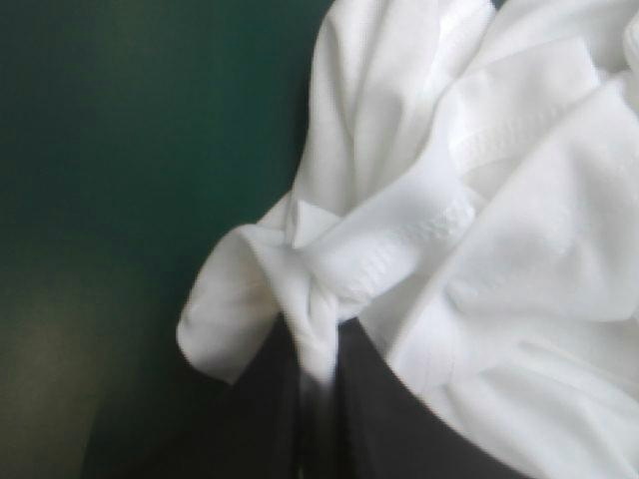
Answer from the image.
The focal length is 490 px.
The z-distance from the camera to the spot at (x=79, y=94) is fifteen centimetres.
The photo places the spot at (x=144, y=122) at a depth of fifteen centimetres.
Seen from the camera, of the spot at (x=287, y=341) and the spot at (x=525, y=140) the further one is the spot at (x=525, y=140).
